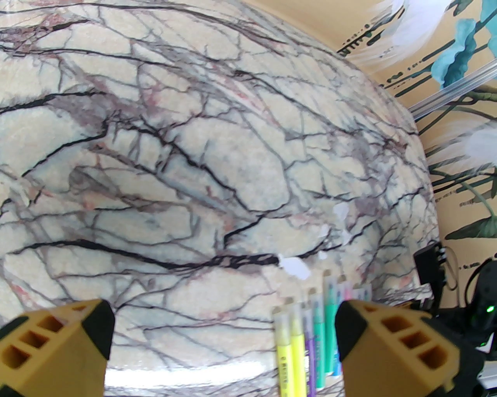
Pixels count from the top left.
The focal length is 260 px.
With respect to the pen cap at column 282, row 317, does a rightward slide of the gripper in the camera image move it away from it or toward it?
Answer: Toward it
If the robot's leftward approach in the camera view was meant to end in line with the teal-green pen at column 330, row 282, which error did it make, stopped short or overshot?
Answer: Overshot
